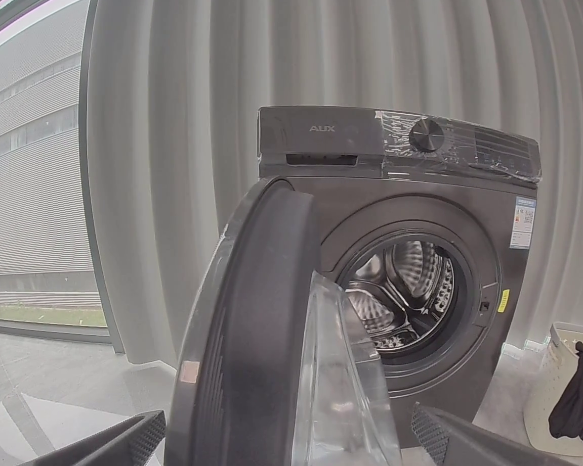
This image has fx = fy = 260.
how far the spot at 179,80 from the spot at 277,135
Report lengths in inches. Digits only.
23.2
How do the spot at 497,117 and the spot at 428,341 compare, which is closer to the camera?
spot at 428,341
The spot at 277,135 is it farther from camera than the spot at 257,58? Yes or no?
no
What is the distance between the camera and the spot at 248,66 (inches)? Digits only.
31.2
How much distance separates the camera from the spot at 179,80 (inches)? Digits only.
30.7
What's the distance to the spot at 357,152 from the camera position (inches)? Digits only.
17.2
